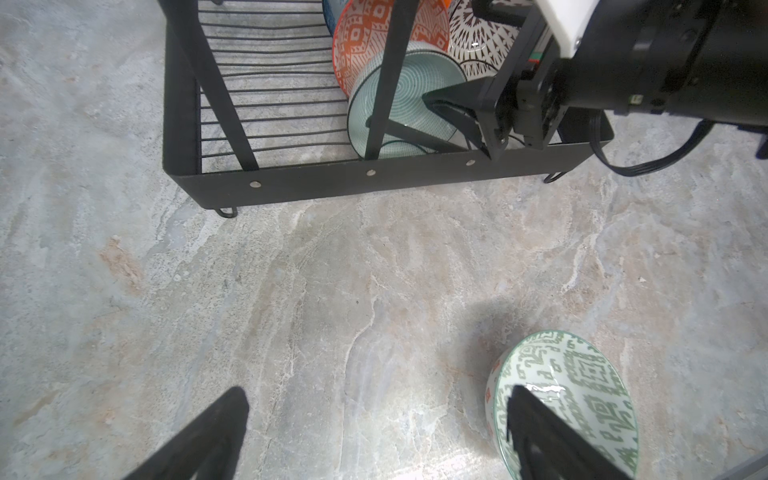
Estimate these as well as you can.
Operator: With the camera held level facing north, which way from centre lies the bowl at 553,362, west or east? Format: JSON
Robot: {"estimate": "east"}
Operator: With the gripper at the image centre, which of its sides is less likely to bump the dish rack at 252,164, right or left? Format: JSON
Robot: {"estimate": "right"}
Operator: Would you need to add to the dish rack at 252,164's x-coordinate to reach the centre's x? Format: JSON
Robot: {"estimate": "yes"}
